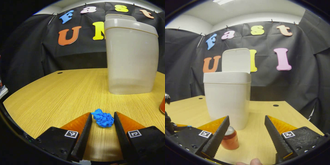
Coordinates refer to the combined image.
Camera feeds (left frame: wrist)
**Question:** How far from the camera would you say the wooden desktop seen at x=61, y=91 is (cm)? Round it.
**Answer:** Roughly 30 centimetres.

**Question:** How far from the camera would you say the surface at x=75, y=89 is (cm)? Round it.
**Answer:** Roughly 31 centimetres.

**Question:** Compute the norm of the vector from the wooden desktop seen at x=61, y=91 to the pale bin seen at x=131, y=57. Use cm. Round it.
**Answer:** Roughly 29 centimetres.

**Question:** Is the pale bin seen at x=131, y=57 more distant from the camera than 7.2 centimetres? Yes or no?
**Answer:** Yes.

